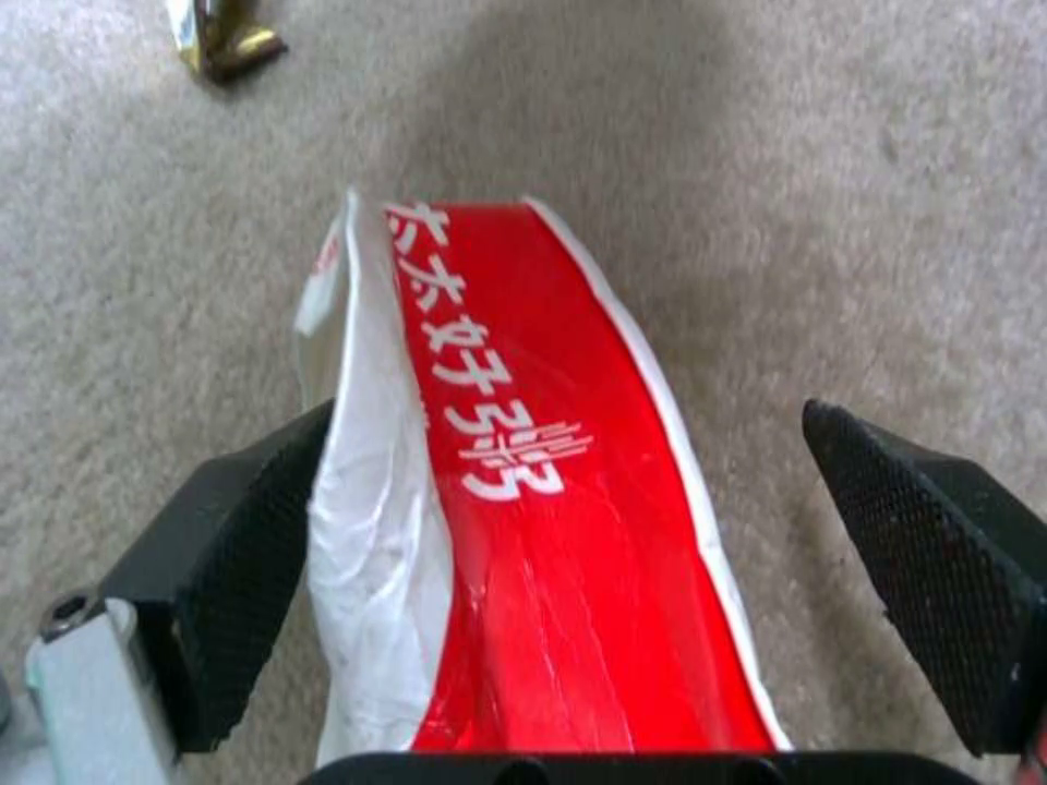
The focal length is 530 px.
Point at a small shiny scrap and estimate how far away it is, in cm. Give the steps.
Pixel: (225, 38)
Edges: (175, 42), (284, 42)
Apparent size = 284 − 175 = 109 px
Physical size ≈ 5.2 cm
Depth = focal length × physical size / apparent size = 530 × 5.2 / 109 = 25.3 cm
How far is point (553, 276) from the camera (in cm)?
14.2
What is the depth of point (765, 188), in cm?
18.1
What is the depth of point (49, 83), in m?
0.269
